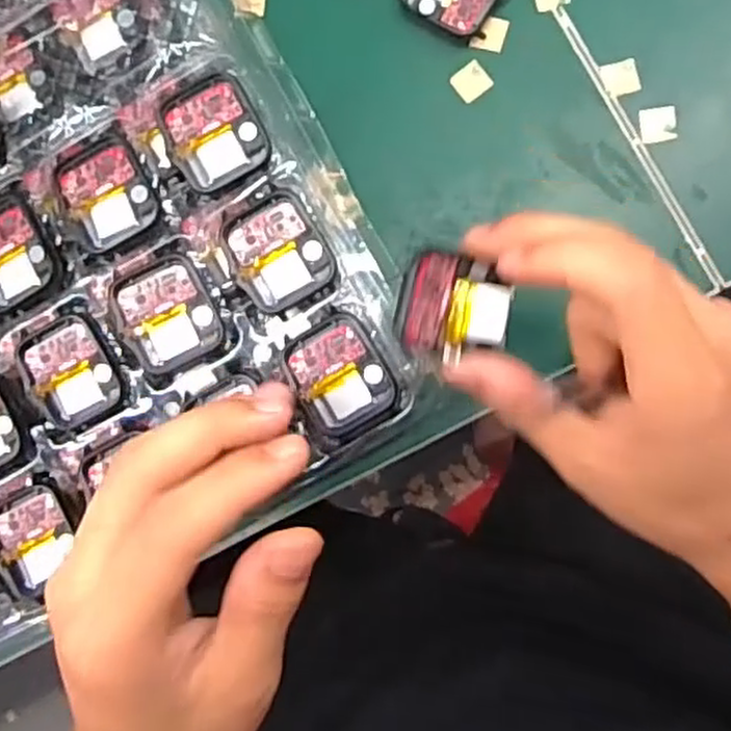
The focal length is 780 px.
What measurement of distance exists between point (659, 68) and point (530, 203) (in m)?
0.084

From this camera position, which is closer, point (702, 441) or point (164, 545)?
point (164, 545)

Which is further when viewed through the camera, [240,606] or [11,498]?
[11,498]

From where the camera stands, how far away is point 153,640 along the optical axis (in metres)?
0.223

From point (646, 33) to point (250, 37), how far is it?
0.600 ft

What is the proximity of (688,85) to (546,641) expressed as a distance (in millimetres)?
318

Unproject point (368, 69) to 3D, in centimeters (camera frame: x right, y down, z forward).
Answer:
(0.2, -14.4, 37.6)

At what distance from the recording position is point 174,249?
0.318 metres

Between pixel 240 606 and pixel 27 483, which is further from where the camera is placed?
pixel 27 483

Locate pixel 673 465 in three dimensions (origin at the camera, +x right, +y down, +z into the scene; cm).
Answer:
(9.6, 3.1, 24.9)

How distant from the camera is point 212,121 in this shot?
313 mm

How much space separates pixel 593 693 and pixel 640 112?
300 millimetres

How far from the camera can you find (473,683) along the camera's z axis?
0.446 meters

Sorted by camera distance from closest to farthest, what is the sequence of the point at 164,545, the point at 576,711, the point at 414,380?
the point at 164,545, the point at 414,380, the point at 576,711

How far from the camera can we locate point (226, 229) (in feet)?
1.025

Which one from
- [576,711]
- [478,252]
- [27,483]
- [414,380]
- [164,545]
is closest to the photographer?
[164,545]

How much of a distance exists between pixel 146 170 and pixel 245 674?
198 millimetres

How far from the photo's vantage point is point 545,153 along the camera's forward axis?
0.370 meters

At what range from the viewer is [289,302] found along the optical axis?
31.5 centimetres

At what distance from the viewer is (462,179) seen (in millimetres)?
375

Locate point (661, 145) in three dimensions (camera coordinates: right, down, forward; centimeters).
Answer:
(13.6, -10.2, 36.0)

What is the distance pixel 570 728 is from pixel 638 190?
0.877 feet

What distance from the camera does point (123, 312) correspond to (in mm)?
313
